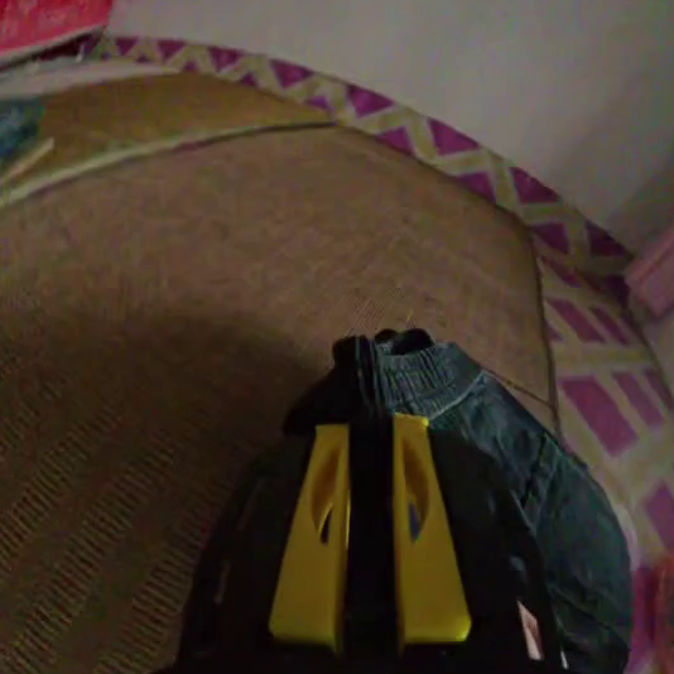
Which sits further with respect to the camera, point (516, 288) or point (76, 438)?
point (516, 288)

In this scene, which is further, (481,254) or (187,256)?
(481,254)

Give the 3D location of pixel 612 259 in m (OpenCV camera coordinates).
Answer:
(1.567, -0.539, 1.693)

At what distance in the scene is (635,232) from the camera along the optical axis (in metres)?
1.574

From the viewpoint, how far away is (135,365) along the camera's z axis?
0.429 metres

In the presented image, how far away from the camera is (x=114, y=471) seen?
1.066ft

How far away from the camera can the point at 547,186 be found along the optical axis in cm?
168.1

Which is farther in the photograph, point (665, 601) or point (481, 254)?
point (481, 254)

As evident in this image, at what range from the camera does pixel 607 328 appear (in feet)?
3.985

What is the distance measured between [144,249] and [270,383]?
0.361m

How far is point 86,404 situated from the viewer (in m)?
0.368

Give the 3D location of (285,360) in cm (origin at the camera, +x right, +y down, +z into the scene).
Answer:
(-7.4, 3.2, 51.8)

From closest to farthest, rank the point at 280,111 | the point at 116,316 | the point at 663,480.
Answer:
the point at 116,316 → the point at 663,480 → the point at 280,111

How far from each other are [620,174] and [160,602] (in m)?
2.355

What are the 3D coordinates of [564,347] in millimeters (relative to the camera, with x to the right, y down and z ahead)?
(659, 4, 909)

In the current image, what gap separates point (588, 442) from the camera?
636mm

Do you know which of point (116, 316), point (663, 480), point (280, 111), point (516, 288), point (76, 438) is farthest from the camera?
point (280, 111)

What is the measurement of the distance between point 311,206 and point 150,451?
2.403 feet

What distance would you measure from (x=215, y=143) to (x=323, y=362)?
908mm

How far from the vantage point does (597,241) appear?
1.692m

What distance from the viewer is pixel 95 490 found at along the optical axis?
302 millimetres

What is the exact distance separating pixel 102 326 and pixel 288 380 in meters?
0.281

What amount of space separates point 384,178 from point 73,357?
1211 mm
